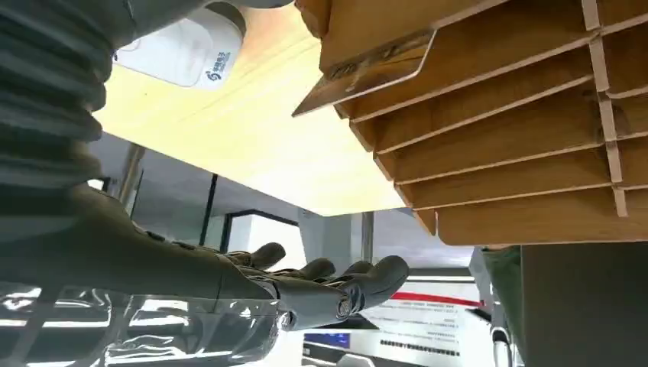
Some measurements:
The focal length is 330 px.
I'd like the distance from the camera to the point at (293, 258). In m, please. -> Around 3.920 m
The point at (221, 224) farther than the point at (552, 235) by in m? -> Around 3.793 m
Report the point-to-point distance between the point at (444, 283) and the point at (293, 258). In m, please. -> Around 4.063 m
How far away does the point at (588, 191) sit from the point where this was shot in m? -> Around 0.173 m
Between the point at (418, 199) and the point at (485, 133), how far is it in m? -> Around 0.058 m
